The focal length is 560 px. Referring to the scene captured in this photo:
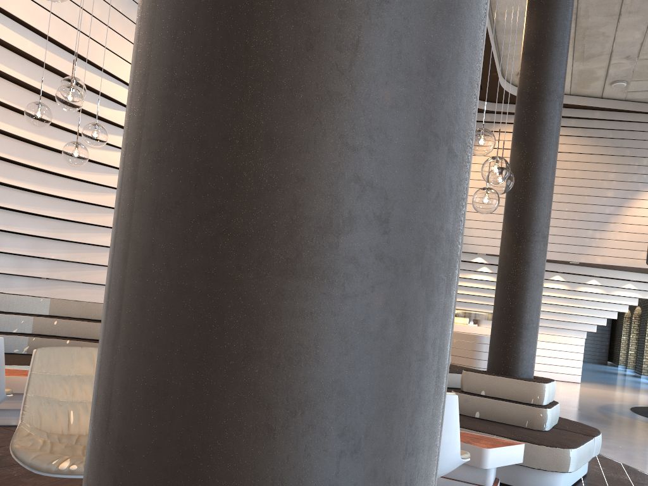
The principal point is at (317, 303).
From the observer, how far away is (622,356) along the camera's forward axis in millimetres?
24445

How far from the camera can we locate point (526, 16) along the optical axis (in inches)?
185

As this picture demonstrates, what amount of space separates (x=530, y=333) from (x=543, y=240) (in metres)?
0.77

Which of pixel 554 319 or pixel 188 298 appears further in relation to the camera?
pixel 554 319

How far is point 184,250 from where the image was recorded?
457 mm

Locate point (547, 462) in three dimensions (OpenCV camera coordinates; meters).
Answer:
(1.52, 1.05, 3.69)

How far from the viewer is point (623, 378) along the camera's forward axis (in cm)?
1713

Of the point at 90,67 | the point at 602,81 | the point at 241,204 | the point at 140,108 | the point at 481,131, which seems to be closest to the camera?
the point at 241,204

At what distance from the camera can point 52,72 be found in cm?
442

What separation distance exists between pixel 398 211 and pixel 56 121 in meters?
4.85

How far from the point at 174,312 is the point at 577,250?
1289cm

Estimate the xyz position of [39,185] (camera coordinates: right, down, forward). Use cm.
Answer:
(-235, -100, 472)

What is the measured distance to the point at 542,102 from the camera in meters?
4.53

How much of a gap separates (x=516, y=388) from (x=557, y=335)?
1062 cm

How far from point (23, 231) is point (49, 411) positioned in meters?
2.84

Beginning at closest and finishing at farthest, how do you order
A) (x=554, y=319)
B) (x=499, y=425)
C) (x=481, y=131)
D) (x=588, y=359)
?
(x=481, y=131) < (x=499, y=425) < (x=554, y=319) < (x=588, y=359)

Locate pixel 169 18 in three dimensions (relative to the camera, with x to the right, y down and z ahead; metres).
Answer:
(-0.13, -0.25, 0.49)

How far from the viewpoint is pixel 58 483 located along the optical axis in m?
2.98

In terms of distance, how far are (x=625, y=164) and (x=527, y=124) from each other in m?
8.86

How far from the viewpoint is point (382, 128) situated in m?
0.46

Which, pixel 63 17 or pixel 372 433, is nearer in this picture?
pixel 372 433

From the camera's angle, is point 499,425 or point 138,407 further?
point 499,425

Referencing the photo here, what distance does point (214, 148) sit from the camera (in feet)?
1.48
